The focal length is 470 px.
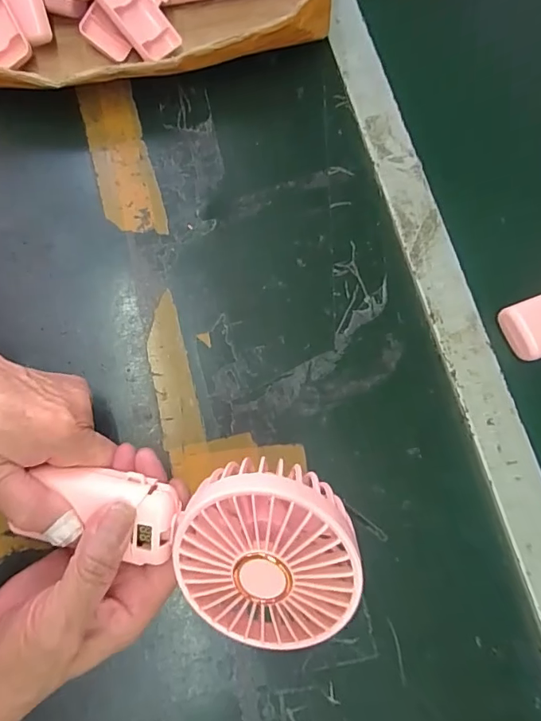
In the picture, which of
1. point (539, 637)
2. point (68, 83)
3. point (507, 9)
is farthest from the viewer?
point (507, 9)

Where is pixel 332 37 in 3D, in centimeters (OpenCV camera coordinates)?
(5.6, -31.2, 43.5)

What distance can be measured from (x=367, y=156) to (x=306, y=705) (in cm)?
42.3

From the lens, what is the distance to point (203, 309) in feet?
1.21

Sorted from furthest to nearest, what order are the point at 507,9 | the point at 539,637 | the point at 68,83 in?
the point at 507,9, the point at 539,637, the point at 68,83

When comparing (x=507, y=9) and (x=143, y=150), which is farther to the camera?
(x=507, y=9)

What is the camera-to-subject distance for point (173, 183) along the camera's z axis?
1.264 feet

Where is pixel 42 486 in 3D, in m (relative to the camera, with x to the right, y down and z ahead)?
(-0.118, 0.063, 0.228)

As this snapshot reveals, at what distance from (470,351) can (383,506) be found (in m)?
0.14

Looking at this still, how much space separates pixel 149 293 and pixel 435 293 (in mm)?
233

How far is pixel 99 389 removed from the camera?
34.3cm

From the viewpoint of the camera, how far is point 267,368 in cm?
37.3

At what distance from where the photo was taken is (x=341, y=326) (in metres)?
0.39

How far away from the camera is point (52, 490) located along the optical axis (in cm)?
23.0

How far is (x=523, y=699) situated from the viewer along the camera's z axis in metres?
0.37

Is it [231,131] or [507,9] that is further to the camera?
[507,9]

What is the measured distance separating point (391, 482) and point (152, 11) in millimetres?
438

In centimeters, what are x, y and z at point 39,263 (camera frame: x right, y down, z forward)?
(-18.9, -8.0, 34.8)

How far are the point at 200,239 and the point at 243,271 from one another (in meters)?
0.04

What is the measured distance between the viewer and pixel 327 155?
0.41 meters

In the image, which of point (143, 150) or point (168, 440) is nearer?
point (168, 440)

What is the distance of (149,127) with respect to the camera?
15.32 inches

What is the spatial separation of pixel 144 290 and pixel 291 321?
0.12 metres
